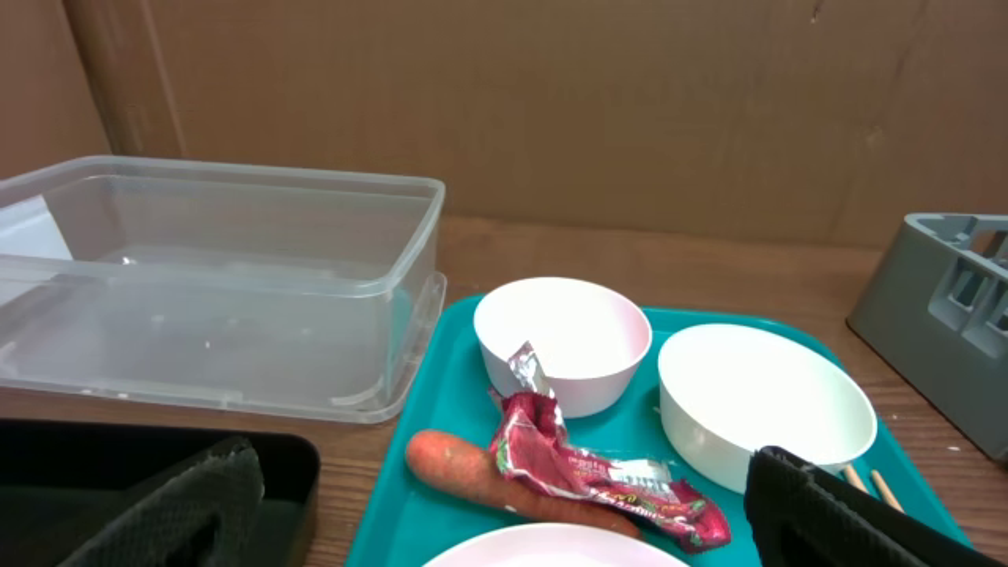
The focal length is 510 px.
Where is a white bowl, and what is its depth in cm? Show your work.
Location: (758, 394)
Edge pixels: (662, 422), (849, 378)
Size in the image = sqrt((849 - 662)**2 + (422 - 378)**2) = 192 px
True size ~ 12.0 cm
Depth = focal length * true size / size in the image = 510 * 12.0 / 192 = 31.9 cm
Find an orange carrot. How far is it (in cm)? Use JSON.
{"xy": [449, 463], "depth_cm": 26.7}
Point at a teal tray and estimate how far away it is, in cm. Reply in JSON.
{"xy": [418, 520], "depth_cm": 26.6}
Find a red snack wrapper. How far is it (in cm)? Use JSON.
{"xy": [632, 485], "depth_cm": 26.2}
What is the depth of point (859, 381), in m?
0.388
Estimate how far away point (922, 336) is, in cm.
38.9
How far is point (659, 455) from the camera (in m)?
0.311
